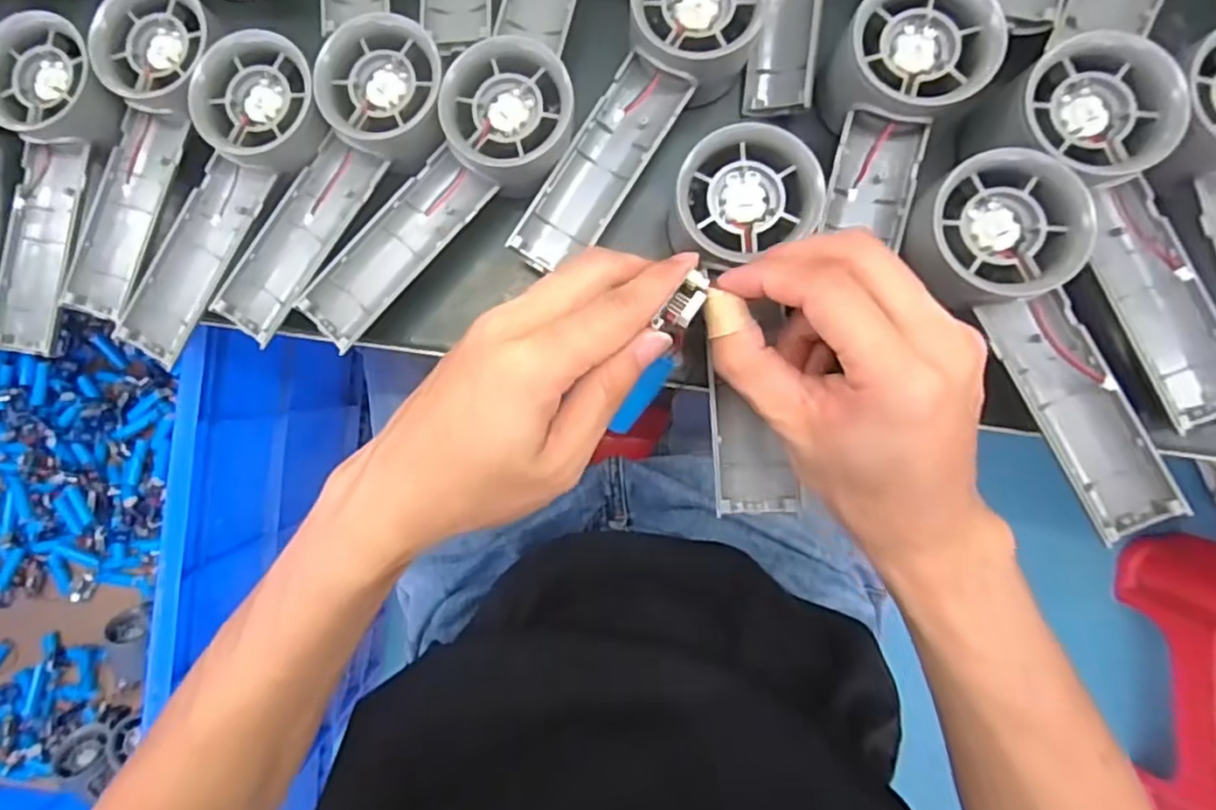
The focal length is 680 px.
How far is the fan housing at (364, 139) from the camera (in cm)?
31.7
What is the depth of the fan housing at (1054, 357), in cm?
26.7
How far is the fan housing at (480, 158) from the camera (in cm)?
31.3
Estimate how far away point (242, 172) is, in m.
0.308
